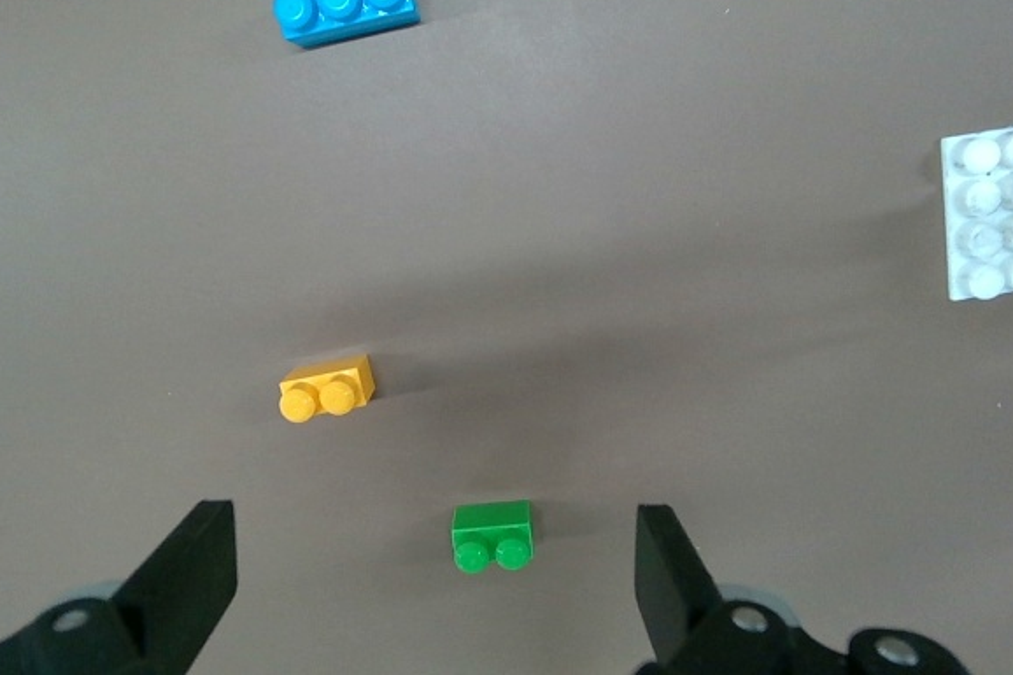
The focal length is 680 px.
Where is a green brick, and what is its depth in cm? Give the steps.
Pixel: (495, 530)
Edge pixels: (452, 540), (531, 533)
Apparent size = √((531 − 452)² + (540 − 533)²) = 79 px
True size ≈ 6.2 cm
Depth = focal length × true size / apparent size = 680 × 6.2 / 79 = 53.4 cm
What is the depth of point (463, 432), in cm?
56.0
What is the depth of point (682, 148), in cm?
51.8
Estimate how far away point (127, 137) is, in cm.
52.8
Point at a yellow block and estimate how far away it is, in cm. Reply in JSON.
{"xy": [339, 386], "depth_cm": 50.0}
